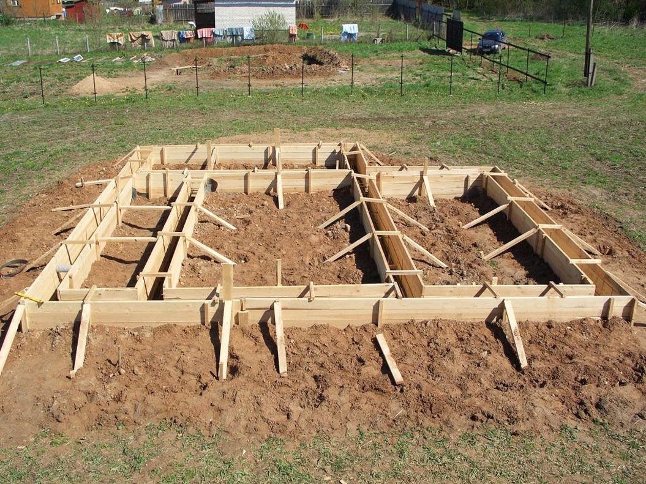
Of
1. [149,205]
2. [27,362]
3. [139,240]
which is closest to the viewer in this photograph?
[27,362]

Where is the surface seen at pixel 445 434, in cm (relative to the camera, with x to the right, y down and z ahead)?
(119, 187, 649)

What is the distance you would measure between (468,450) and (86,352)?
4250mm

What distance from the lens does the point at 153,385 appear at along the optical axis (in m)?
7.04

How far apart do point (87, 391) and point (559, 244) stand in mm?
6879

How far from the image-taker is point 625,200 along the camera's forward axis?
497 inches

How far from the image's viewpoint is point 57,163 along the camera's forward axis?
15.1m

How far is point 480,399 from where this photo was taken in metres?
6.91

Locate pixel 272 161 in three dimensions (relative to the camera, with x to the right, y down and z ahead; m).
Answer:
(-1.10, -1.75, 14.45)

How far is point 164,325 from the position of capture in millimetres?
7855

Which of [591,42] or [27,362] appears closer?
[27,362]

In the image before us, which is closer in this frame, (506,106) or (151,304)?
(151,304)

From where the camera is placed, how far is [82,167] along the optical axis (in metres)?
14.7

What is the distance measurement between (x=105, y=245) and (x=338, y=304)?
436cm

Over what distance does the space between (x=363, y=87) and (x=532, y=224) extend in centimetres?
1561

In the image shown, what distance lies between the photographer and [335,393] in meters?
6.96

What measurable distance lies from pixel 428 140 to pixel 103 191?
857 cm

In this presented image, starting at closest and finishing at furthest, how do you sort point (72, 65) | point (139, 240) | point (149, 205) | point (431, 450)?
point (431, 450)
point (139, 240)
point (149, 205)
point (72, 65)

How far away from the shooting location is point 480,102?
22000 mm

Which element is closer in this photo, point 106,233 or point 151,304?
point 151,304

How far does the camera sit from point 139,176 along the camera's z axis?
1277 centimetres

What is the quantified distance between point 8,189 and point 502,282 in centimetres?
970

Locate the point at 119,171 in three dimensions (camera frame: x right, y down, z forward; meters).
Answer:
(-4.25, -1.49, 13.98)
